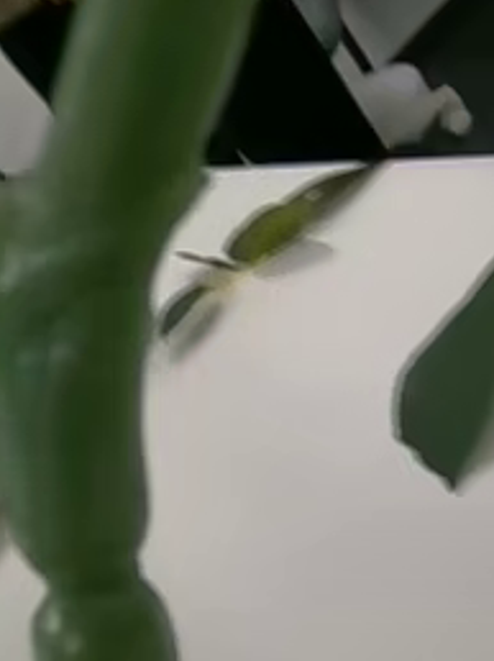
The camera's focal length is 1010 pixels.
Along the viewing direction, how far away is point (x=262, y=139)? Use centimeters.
147.1 centimeters from the camera.

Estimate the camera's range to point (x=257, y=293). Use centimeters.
It's roughly 55.4 centimeters from the lens.

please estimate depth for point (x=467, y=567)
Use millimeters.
Around 310 millimeters.

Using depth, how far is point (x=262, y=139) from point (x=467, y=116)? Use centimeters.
I get 95.4 centimeters.

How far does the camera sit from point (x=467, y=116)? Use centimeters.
I'd estimate 228.3 centimeters.

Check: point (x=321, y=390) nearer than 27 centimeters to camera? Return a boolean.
false

